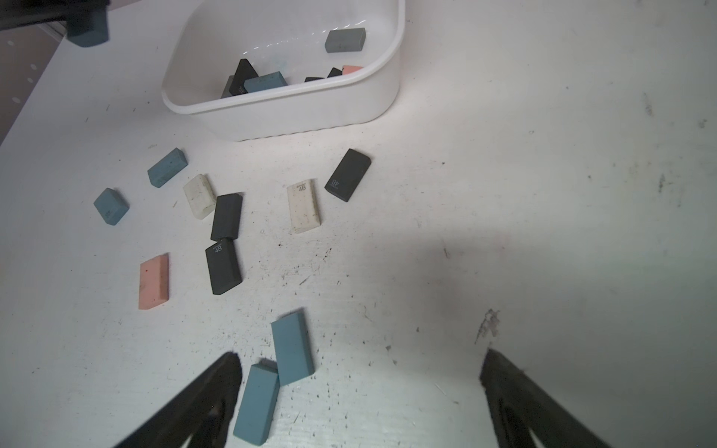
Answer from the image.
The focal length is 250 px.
Say right or left: where is the white storage box at (x=275, y=33) relative to the gripper jaws in the photo?

left

The pink eraser at (x=155, y=268) is the destination. Which way should the white storage box at (x=275, y=33) be pushed: left or right?

left

Versus the pink eraser at (x=155, y=268), is the black eraser at (x=347, y=176) further right or further left in the image?

right

With the pink eraser at (x=155, y=268) as the goal, is the required motion of the white eraser at (x=302, y=199) to the left or to the right in the image?

left

